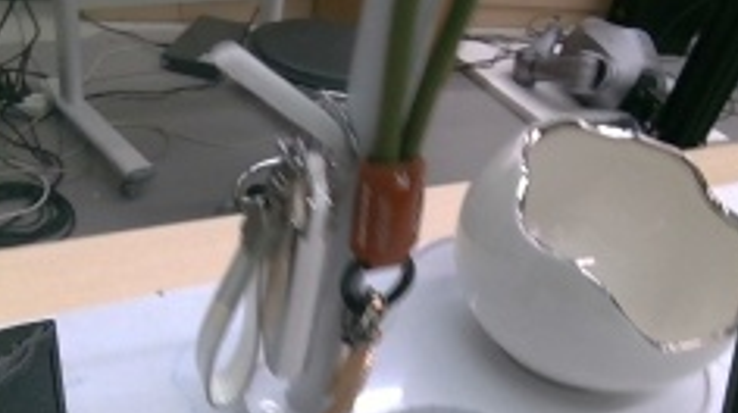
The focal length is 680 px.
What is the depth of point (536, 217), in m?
0.343
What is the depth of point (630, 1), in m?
2.898
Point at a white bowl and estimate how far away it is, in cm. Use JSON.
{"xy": [605, 254], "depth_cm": 35.6}
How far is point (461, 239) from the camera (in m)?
0.307
